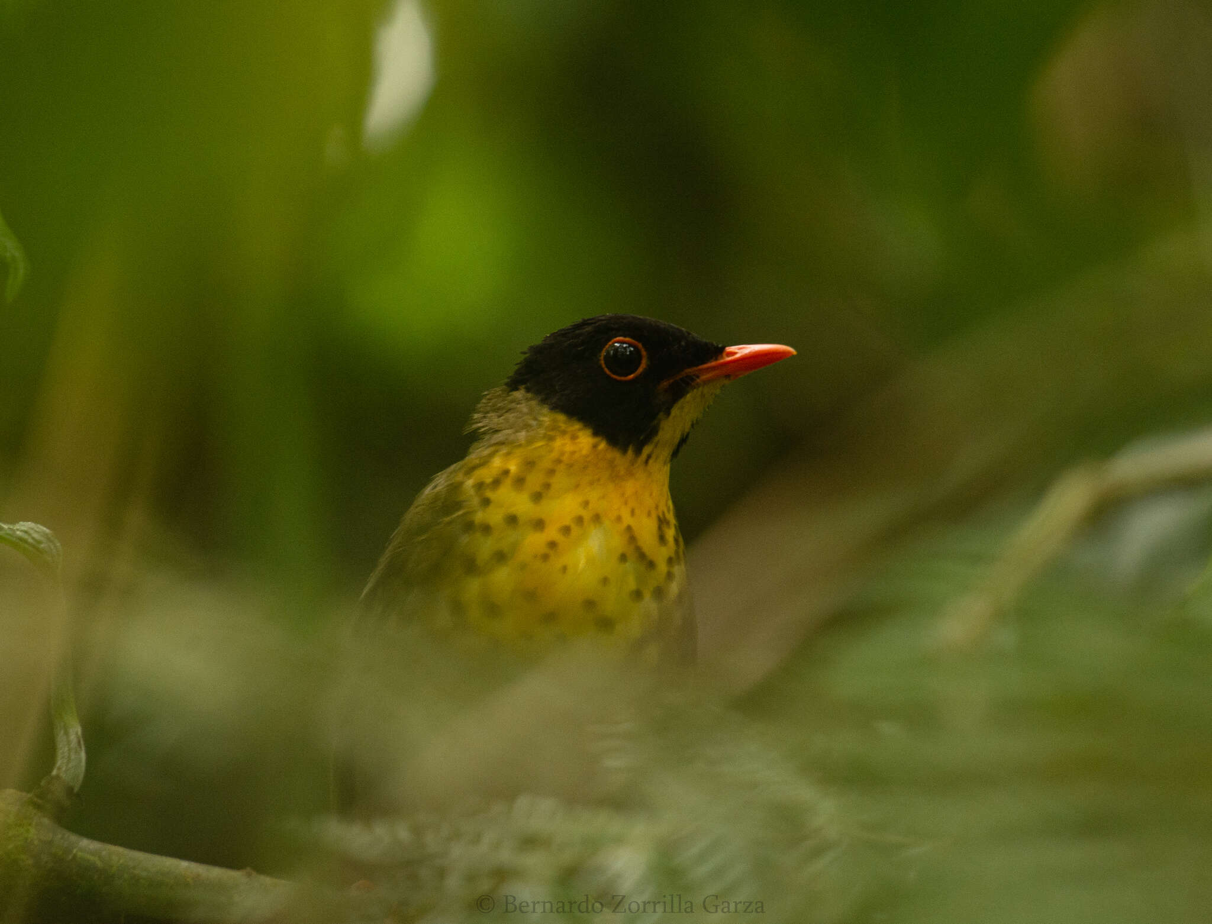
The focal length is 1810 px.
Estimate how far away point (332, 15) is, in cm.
21.6
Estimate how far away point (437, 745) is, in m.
0.191
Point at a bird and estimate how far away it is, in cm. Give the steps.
Pixel: (535, 568)
Edges: (389, 808), (676, 328)
Apparent span = √((676 - 389)² + (808 - 328)²) = 559 px
Physical span ≈ 10.3 cm
Depth = focal length · physical span / apparent span = 1810 · 10.3 / 559 = 33.4 cm
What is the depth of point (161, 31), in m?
0.201
